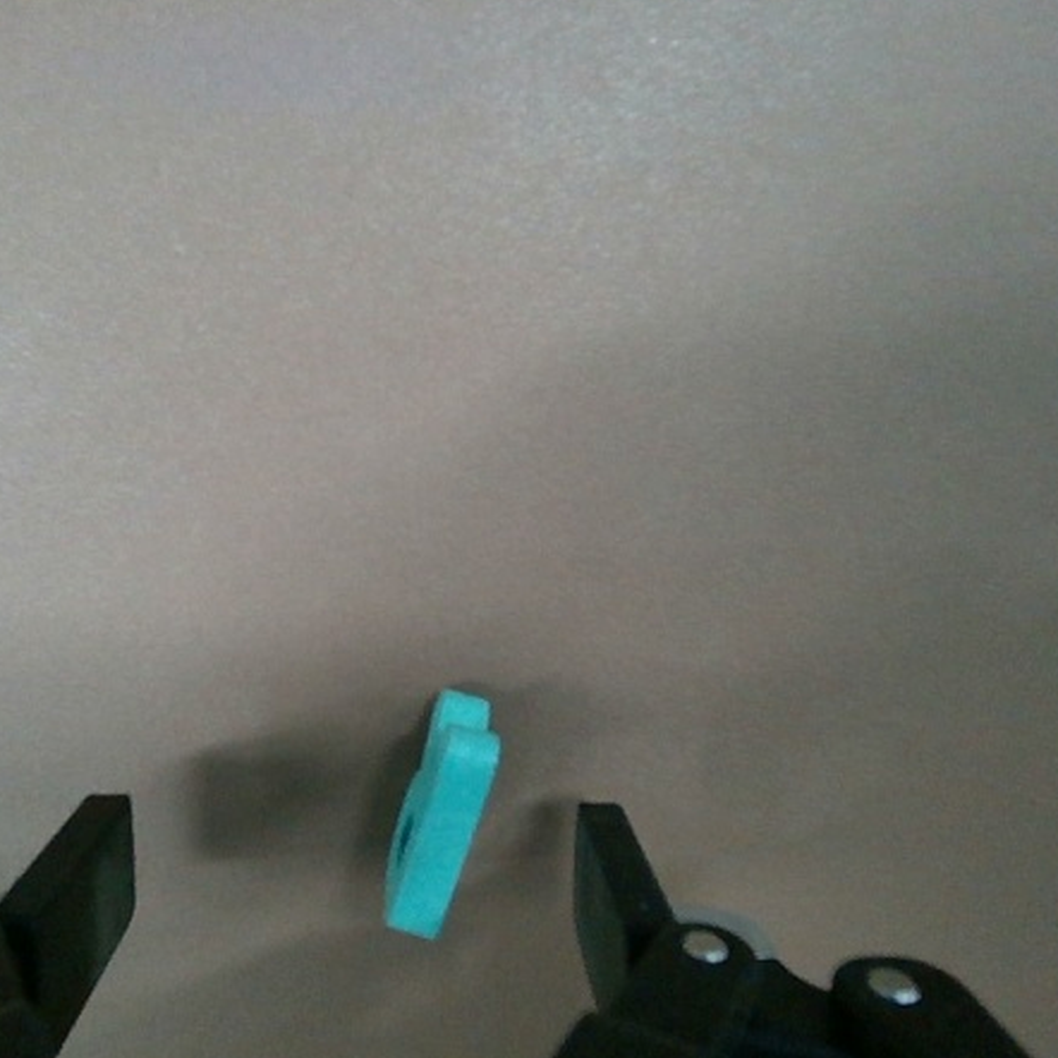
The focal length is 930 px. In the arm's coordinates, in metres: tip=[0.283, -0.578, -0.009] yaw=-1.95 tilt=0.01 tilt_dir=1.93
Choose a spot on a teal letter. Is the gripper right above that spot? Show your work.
Teal letter: pixel (444, 815)
Spot straight below the gripper: (353, 861)
Offset right in the picture ≈ 0.016 m
Offset up in the picture ≈ 0.020 m
Picture right, in the arm's axes = (cos(yaw), sin(yaw)) = (cos(-1.95), sin(-1.95)) = (-0.370, -0.929)
Picture up, in the arm's axes = (-sin(yaw), cos(yaw)) = (0.929, -0.370)
Move = offset right * picture right + offset up * picture up = 0.016 * (-0.370, -0.929) + 0.020 * (0.929, -0.370) = (0.013, -0.022) m
Goal = tip + move = (0.283, -0.578) + (0.013, -0.022) = (0.296, -0.600) m
Distance to move = sqrt(0.013^2 + (-0.022)^2) = 0.026 m
Lined up (within 0.02 m)? 0.026 >= 0.02, so no
